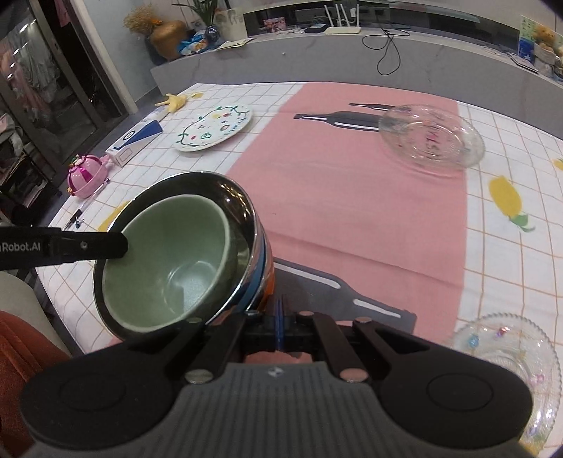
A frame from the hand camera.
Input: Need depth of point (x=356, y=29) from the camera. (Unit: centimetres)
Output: 102.0 centimetres.
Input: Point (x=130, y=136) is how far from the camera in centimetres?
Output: 44.6 centimetres.
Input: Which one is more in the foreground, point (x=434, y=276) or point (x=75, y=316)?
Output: Point (x=434, y=276).
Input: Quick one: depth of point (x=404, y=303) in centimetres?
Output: 18.7 centimetres.
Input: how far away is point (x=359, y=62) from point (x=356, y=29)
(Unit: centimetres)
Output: 20.5 centimetres.
